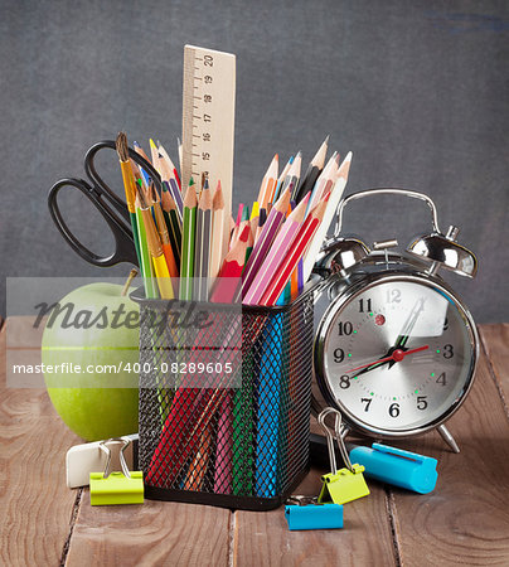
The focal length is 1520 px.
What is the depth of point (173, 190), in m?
0.785
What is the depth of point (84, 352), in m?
0.809
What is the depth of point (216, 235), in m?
0.737
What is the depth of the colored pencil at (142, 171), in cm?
79.5
